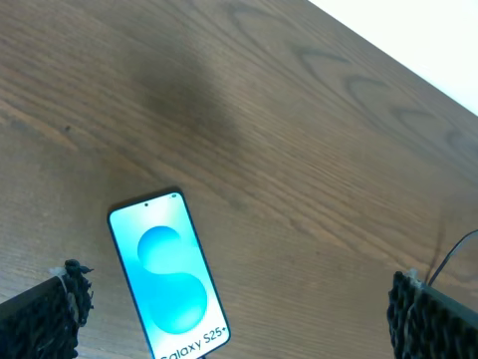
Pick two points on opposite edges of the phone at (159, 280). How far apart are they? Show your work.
Actual span ≈ 7.3 cm
Opposite edges: (131, 290), (206, 265)
Span in the image = √((206 - 131)² + (290 - 265)²) = 79 px
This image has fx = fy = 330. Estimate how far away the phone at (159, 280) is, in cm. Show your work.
Depth = focal length × actual span / span in the image = 330 × 7.3 / 79 = 30.5 cm
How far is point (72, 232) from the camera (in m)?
0.283
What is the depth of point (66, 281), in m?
0.089
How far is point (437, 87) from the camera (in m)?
0.593
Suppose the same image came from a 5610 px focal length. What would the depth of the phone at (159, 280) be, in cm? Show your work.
Depth = focal length × actual span / span in the image = 5610 × 7.3 / 79 = 518.4 cm
